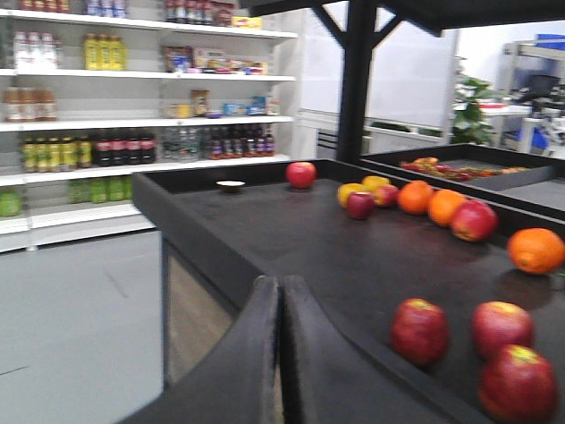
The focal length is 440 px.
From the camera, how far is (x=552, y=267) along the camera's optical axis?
2.786ft

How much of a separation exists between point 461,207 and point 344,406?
1052 mm

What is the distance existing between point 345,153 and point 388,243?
65.2 cm

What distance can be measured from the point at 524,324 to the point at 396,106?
1786mm

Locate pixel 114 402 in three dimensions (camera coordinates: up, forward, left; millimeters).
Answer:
(-601, 1424, 528)

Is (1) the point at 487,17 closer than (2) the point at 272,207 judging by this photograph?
No

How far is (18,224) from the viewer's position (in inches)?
99.60

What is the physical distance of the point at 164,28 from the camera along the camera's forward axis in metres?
2.754

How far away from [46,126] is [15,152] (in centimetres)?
37.6

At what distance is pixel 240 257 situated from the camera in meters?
0.727

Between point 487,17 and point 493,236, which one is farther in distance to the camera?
point 487,17

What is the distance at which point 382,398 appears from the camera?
2.63 inches

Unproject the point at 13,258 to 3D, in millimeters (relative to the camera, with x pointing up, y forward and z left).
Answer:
(-252, 2454, 1473)

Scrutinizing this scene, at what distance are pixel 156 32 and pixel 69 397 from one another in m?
2.327

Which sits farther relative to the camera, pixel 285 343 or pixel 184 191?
pixel 184 191

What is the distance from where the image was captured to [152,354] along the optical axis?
5.473 feet

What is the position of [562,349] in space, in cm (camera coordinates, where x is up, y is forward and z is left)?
(-19.3, 63.4, -39.3)

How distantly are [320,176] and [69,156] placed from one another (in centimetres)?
177.4

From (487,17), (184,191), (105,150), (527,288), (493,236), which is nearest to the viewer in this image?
(527,288)

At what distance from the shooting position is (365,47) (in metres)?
1.484

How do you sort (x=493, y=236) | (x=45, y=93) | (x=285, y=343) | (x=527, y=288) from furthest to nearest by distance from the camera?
(x=45, y=93) → (x=493, y=236) → (x=527, y=288) → (x=285, y=343)

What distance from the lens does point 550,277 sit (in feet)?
2.837

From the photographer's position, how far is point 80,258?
8.121 feet
